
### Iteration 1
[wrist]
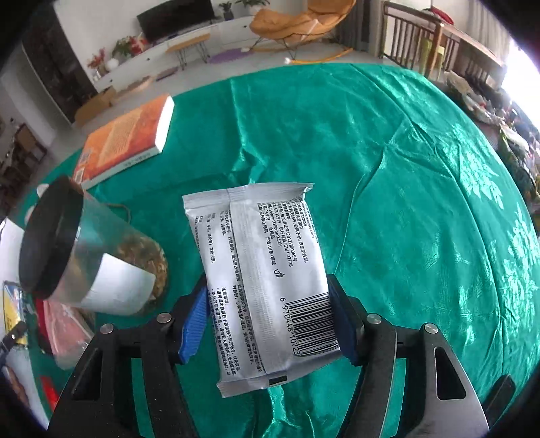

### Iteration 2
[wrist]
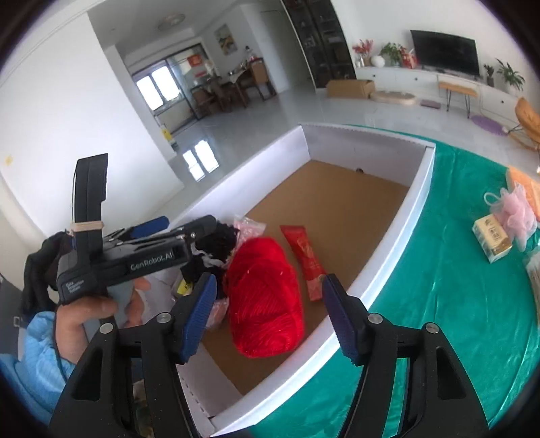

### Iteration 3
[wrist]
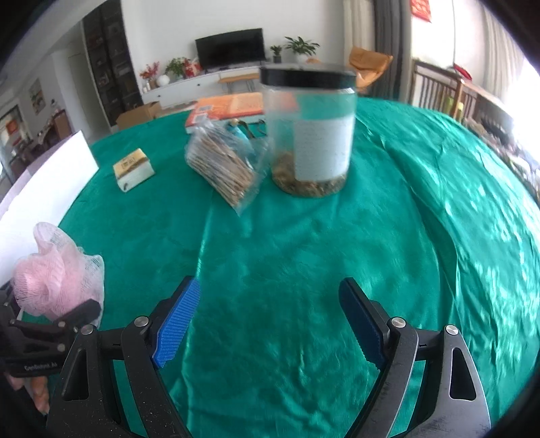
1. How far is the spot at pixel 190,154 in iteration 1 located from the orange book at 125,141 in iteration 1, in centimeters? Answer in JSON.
{"answer_cm": 13.6}
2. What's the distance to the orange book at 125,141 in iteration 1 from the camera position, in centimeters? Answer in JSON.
{"answer_cm": 26.0}

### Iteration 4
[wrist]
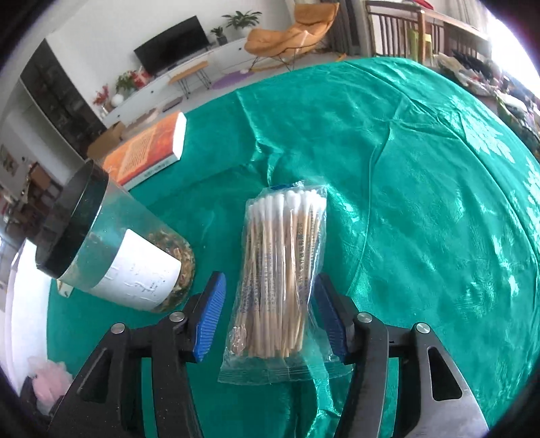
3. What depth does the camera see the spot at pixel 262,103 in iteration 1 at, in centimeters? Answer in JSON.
{"answer_cm": 27.7}
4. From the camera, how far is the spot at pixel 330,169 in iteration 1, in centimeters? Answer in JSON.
{"answer_cm": 20.7}
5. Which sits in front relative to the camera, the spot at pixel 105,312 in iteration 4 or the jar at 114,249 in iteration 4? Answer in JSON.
{"answer": "jar at 114,249 in iteration 4"}
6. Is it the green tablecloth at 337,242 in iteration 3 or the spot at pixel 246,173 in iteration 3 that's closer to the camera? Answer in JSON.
{"answer": "green tablecloth at 337,242 in iteration 3"}
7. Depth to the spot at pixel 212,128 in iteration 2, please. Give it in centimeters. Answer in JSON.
{"answer_cm": 353.5}
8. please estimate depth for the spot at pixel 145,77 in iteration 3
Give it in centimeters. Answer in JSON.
{"answer_cm": 204.9}
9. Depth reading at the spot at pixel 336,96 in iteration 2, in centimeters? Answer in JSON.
{"answer_cm": 241.9}
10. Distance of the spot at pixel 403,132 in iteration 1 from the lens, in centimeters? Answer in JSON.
{"answer_cm": 22.0}
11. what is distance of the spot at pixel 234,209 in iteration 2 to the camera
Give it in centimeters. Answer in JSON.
{"answer_cm": 42.7}
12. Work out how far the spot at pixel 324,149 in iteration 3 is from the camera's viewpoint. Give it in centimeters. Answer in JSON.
{"answer_cm": 16.1}
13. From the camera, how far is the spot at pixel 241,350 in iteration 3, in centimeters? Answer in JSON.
{"answer_cm": 11.2}
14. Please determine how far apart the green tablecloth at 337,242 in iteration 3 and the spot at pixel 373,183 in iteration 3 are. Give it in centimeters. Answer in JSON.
{"answer_cm": 9.6}
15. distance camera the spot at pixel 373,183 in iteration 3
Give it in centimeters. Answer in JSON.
{"answer_cm": 20.6}
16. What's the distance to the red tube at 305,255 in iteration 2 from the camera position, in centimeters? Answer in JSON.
{"answer_cm": 30.2}
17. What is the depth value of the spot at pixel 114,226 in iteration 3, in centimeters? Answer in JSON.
{"answer_cm": 20.0}
